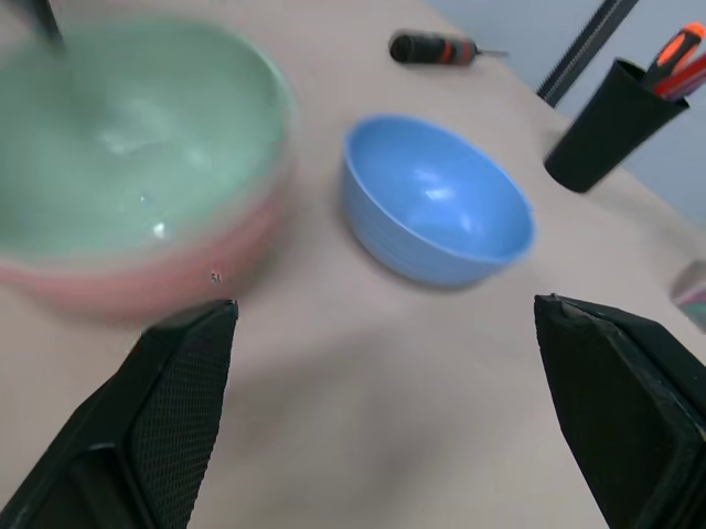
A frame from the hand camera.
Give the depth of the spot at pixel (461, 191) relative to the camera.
32.0 cm

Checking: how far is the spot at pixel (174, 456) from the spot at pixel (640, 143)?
49.7 cm

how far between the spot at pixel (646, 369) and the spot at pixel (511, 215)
24.7 cm

